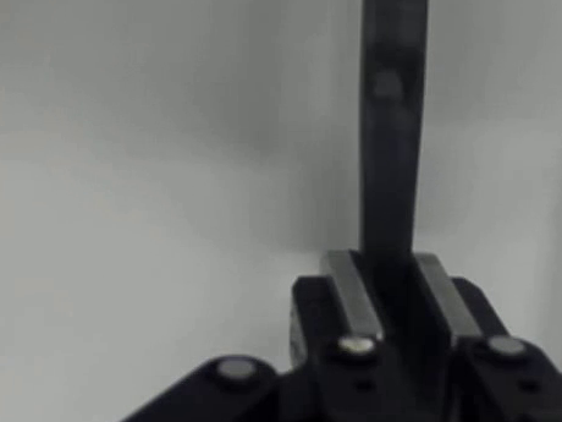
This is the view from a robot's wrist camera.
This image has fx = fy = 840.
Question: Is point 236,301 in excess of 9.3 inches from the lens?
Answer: no

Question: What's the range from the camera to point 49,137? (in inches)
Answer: 6.4 inches

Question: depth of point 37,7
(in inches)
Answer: 6.2 inches

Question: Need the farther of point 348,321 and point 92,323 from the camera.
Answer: point 92,323

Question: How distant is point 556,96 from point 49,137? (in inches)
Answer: 4.2 inches

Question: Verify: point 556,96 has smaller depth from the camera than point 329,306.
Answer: no

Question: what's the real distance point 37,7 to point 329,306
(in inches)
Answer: 3.1 inches

